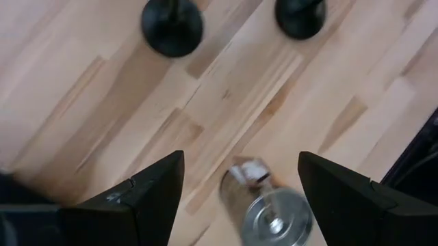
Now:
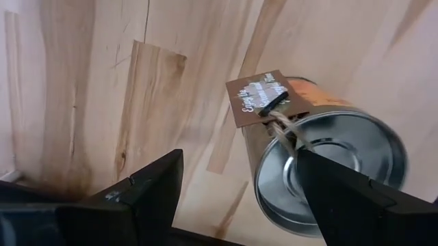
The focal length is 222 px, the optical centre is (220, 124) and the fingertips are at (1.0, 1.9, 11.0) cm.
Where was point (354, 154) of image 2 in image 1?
[292, 215]
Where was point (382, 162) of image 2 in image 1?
[303, 222]
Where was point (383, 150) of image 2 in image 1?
[306, 217]
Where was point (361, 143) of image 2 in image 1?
[296, 212]
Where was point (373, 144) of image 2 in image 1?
[300, 213]
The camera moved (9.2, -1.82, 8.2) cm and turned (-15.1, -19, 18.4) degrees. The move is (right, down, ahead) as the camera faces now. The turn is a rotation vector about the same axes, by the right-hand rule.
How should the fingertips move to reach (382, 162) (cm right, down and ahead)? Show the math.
Match in image 1: (303, 222)
Lens distortion: small
Without the rotation = (303, 222) rotated by (15.1, 19, -18.4) degrees = (416, 125)
Parallax in y = 125 - 162 = -37 px
Pixels from centre = 125 - 124 = 1 px
Depth = (focal length × move down - pixels from centre × move ahead) / parallax = (222 × (-1.82) - 1 × 8.2) / (-37) = (-404.04 - 8.2) / (-37) = -412.24 / (-37) = 11.1 cm
Right of the camera = (x - centre x) × depth / focal length = (382 - 220) × 11.1 / 222 = 8.1 cm
Down from the camera = (y - centre y) × depth / focal length = (162 - 124) × 11.1 / 222 = 1.9 cm
Offset = (right, down, depth) - fingertips = (8.1, 1.9, 11.1) - (1.0, 1.9, 11.0) = (7.1, 0.0, 0.1) cm
If I closed now, would that point be between the fingertips? no
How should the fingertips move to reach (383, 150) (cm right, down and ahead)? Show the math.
Match in image 1: (306, 217)
Lens distortion: small
Without the rotation = (306, 217) rotated by (15.1, 19, -18.4) degrees = (419, 118)
Parallax in x = 419 - 383 = 36 px
Pixels from centre = 419 - 220 = 199 px
Depth = (focal length × move right - pixels from centre × move ahead) / parallax = (222 × 9.2 - 199 × 8.2) / 36 = (2042.4 - 1631.8) / 36 = 410.6 / 36 = 11.4 cm
Right of the camera = (x - centre x) × depth / focal length = (383 - 220) × 11.4 / 222 = 8.4 cm
Down from the camera = (y - centre y) × depth / focal length = (150 - 124) × 11.4 / 222 = 1.3 cm
Offset = (right, down, depth) - fingertips = (8.4, 1.3, 11.4) - (1.0, 1.9, 11.0) = (7.4, -0.6, 0.4) cm
If I closed now, would that point be between the fingertips? no
